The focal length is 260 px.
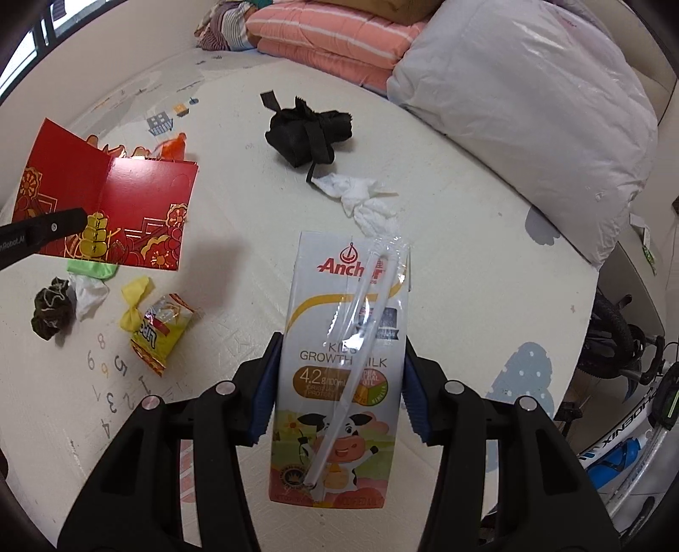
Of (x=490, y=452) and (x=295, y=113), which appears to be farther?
(x=295, y=113)

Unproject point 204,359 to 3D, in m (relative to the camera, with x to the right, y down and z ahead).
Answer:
(-0.132, 0.085, 0.222)

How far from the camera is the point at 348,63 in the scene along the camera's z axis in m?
0.445

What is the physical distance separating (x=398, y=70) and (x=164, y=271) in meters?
0.499

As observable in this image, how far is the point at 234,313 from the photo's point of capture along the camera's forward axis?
0.245 meters

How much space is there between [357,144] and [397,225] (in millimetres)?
162

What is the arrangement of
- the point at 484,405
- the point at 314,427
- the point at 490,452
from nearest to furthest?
the point at 484,405 → the point at 314,427 → the point at 490,452

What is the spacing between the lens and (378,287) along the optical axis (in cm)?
10.4

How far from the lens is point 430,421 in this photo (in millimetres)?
65

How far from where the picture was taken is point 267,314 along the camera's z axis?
246 millimetres

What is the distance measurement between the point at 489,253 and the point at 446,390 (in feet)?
0.898

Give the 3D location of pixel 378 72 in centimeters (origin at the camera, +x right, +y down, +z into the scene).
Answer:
(8.1, -41.0, 41.5)

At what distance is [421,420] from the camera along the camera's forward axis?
2.80 inches

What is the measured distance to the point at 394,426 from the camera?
86mm

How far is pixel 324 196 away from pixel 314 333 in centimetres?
24.8

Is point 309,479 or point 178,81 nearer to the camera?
point 309,479

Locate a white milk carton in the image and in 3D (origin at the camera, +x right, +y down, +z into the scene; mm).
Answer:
(344, 352), at (2, 30, 95)

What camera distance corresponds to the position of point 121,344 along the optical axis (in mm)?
218
